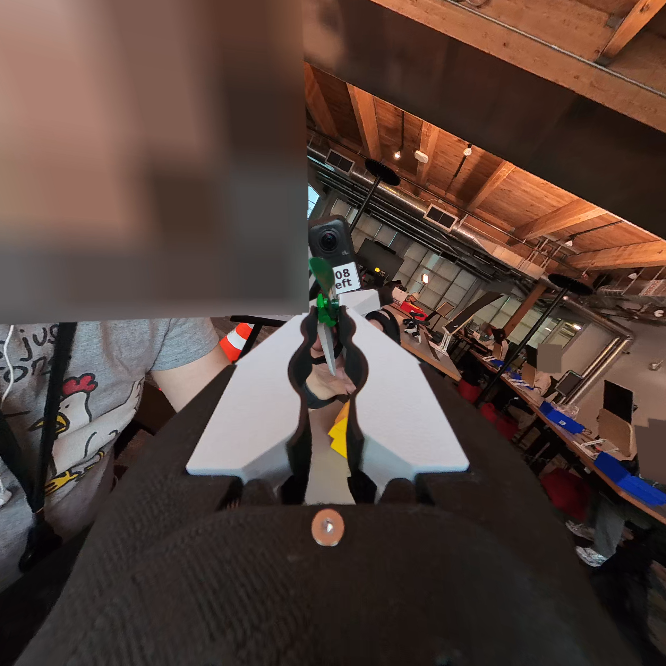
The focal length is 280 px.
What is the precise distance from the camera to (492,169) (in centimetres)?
476.2

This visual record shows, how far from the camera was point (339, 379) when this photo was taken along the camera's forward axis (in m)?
0.277

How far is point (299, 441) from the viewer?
0.232ft

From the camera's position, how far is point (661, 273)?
14.631 feet

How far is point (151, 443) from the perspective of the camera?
7.0cm

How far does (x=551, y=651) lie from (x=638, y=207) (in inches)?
133.02

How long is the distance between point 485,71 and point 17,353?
3.387 meters

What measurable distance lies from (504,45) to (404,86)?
31.59 inches

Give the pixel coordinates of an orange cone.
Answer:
[238,339]

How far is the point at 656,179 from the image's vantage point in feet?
7.061

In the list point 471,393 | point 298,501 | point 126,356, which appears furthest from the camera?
point 471,393

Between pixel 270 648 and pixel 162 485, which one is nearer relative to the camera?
pixel 270 648

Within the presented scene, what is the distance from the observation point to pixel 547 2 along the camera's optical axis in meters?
2.148

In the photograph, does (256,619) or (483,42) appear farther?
(483,42)

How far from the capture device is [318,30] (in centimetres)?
256.6

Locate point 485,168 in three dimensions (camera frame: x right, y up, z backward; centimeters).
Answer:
(264.7, 285.2, -485.2)

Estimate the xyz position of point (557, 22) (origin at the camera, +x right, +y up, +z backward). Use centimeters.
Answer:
(172.8, 239.7, -215.4)

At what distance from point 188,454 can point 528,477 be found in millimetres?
78
